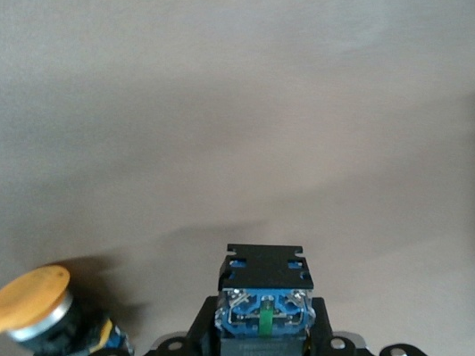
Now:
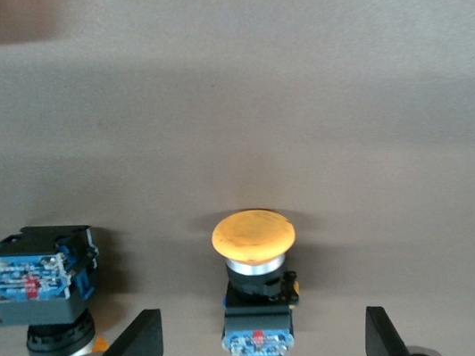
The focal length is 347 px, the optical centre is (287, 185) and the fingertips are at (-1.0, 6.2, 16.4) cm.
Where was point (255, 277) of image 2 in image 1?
[32, 338]
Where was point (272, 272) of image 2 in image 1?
[53, 327]
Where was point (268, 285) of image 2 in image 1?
[51, 339]
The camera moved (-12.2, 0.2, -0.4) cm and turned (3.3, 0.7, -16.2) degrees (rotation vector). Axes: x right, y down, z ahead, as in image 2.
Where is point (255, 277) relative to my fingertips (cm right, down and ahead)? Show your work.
Match in image 1: (32, 338)
Lens distortion: small
Without the rotation = (32, 338) rotated by (-3.3, -0.7, 16.2) degrees = (-17, 283)
Shift in x = -17 - 255 = -272 px
Pixels from centre = -17 - 287 = -304 px
Depth = (focal length · move right - pixels from centre · move ahead) / shift = (347 · (-12.2) - (-304) · (-0.4)) / (-272) = (-4233.4 - 121.6) / (-272) = -4355 / (-272) = 16.0 cm
Right of the camera = (x - centre x) · depth / focal length = (255 - 287) · 16.0 / 347 = -1.5 cm
Down from the camera = (y - centre y) · depth / focal length = (277 - 185) · 16.0 / 347 = 4.2 cm
From the fingertips = (right, down, depth) - fingertips = (-1.5, 4.2, 16.0) - (-1.0, 6.2, 16.4) = (-0.5, -2.0, -0.4) cm
Between the fingers? no
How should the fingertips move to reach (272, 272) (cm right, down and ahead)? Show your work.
Match in image 1: (53, 327)
Lens distortion: small
Without the rotation = (53, 327) rotated by (-3.3, -0.7, 16.2) degrees = (8, 278)
Shift in x = 8 - 272 = -264 px
Pixels from centre = 8 - 287 = -279 px
Depth = (focal length · move right - pixels from centre · move ahead) / shift = (347 · (-12.2) - (-279) · (-0.4)) / (-264) = (-4233.4 - 111.6) / (-264) = -4345 / (-264) = 16.5 cm
Right of the camera = (x - centre x) · depth / focal length = (272 - 287) · 16.5 / 347 = -0.7 cm
Down from the camera = (y - centre y) · depth / focal length = (272 - 185) · 16.5 / 347 = 4.1 cm
From the fingertips = (right, down, depth) - fingertips = (-0.7, 4.1, 16.5) - (-1.0, 6.2, 16.4) = (0.3, -2.1, 0.1) cm
Between the fingers? no
